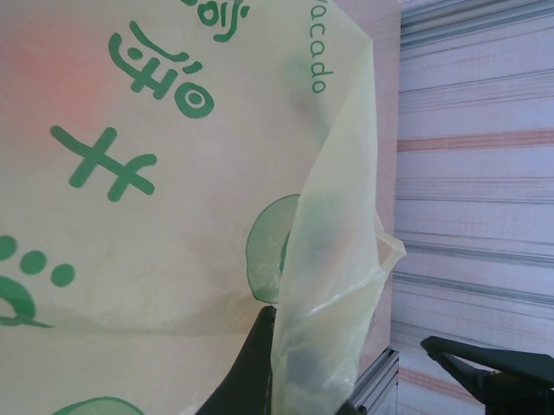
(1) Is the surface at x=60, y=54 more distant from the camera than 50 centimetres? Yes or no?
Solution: No.
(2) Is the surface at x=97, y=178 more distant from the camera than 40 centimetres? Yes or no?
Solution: No.
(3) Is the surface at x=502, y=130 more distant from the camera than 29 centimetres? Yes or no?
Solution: Yes.
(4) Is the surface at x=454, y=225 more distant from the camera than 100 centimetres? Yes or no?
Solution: No.
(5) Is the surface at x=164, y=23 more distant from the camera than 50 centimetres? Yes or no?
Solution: No.
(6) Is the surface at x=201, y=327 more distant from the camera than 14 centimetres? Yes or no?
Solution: Yes.
